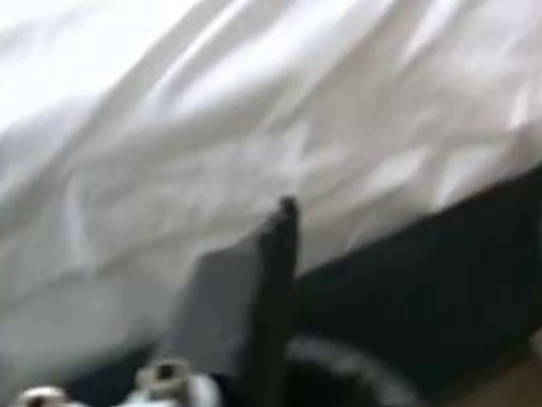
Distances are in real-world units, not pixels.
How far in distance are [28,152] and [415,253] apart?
0.306m

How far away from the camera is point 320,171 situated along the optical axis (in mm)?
473

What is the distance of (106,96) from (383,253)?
0.794 ft

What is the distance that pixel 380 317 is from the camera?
21.89 inches

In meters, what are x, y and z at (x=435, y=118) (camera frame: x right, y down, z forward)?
(0.132, -0.051, 0.484)

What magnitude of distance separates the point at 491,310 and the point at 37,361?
399 mm

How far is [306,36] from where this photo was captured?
1.478ft

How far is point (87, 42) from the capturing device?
16.94 inches

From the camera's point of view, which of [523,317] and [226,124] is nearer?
[226,124]

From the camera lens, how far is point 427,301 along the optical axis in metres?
0.562

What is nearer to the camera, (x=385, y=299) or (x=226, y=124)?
(x=226, y=124)

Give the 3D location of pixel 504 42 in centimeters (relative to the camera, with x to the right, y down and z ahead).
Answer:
(18.5, -9.6, 47.5)

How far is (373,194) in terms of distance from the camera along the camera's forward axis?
495mm

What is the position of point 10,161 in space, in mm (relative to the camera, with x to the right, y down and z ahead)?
(-157, -19, 419)

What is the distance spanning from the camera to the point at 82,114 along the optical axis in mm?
422

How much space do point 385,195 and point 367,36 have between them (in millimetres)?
99

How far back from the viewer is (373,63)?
1.520ft

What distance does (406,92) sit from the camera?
1.558 feet

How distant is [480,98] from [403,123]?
0.063 meters

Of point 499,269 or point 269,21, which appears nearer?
point 269,21

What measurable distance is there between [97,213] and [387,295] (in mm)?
249
